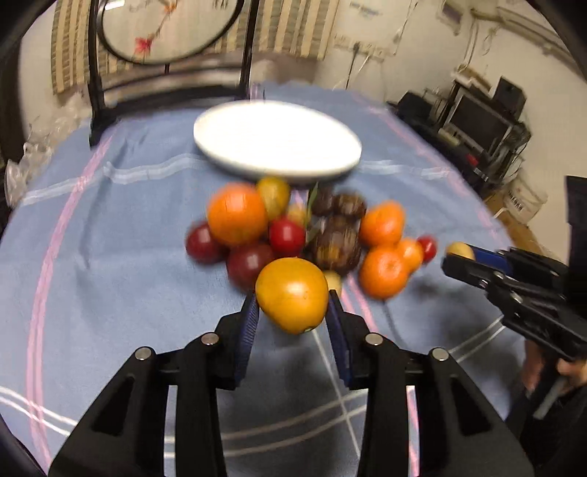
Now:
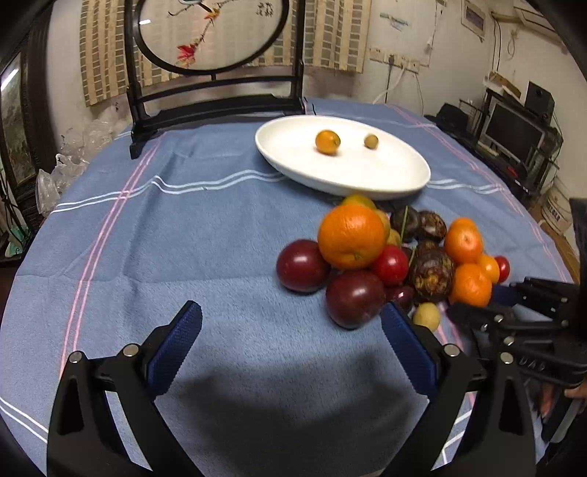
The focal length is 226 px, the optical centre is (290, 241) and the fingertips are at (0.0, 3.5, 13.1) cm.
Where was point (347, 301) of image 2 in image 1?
[241, 269]
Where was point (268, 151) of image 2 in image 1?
[200, 139]
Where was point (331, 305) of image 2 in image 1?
[229, 273]
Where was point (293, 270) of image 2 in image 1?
[198, 245]
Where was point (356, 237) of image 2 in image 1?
[235, 217]
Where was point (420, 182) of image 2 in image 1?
[349, 164]
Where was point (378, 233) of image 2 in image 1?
[257, 213]
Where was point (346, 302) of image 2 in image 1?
[239, 271]
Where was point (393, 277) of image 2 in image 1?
[285, 251]
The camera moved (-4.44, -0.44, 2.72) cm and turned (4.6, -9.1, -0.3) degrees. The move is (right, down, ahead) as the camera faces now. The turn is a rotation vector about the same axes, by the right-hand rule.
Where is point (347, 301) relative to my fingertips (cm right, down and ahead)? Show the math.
In image 1: (241, 269)
Lens distortion: small
Without the rotation = (241, 269) rotated by (-4.6, 9.1, 0.3) degrees = (277, 287)
Shift in x = 277 - 347 = -70 px
Pixels from centre = 277 - 290 = -13 px
Depth = (focal length × move right - pixels from centre × move ahead) / shift = (226 × (-4.44) - (-13) × 2.72) / (-70) = (-1003.44 - (-35.36)) / (-70) = -968.08 / (-70) = 13.8 cm
Right of the camera ≈ 3.6 cm
Down from the camera ≈ 3.8 cm
Offset = (right, down, depth) - fingertips = (3.6, 3.8, 13.8) - (0.0, 3.5, 13.1) = (3.6, 0.3, 0.7) cm
Is that point where the fingertips would close? maybe
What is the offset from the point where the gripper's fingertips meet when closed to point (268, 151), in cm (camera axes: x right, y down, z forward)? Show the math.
In image 1: (200, 139)
Lens distortion: too large to triangulate
Depth by eye ≈ 28.9 cm
Right of the camera ≈ -3.1 cm
Down from the camera ≈ -12.2 cm
Offset = (right, down, depth) - fingertips = (-3.1, -12.2, 28.9) - (0.0, 3.5, 13.1) = (-3.1, -15.7, 15.8) cm
Is that point where the fingertips would close? no
